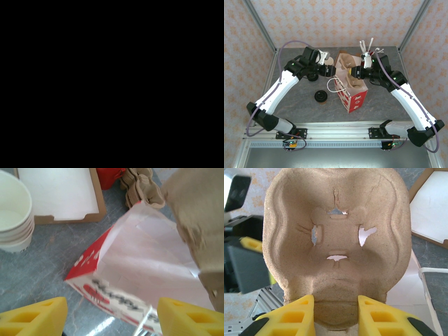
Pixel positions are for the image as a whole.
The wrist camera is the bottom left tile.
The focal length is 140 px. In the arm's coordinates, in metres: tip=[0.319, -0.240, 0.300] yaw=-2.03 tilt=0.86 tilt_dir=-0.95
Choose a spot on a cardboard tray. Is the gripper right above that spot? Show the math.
Cardboard tray: pixel (59, 192)
Where the gripper would land: (58, 295)
Offset right in the image ~ -0.022 m
Offset up in the image ~ 0.277 m
Image right, in the arm's axes = (cos(yaw), sin(yaw)) = (cos(-2.03), sin(-2.03)) = (-0.443, -0.896)
Image up, in the arm's axes = (-sin(yaw), cos(yaw)) = (0.896, -0.443)
Move = offset right * image right + offset up * image up = -0.022 * (-0.443, -0.896) + 0.277 * (0.896, -0.443) = (0.258, -0.103) m
Goal = tip + move = (0.319, -0.240) + (0.258, -0.103) = (0.577, -0.343) m
Length of the move = sqrt(0.258**2 + (-0.103)**2) = 0.278 m
Lined up (within 0.02 m)? 0.278 >= 0.02, so no
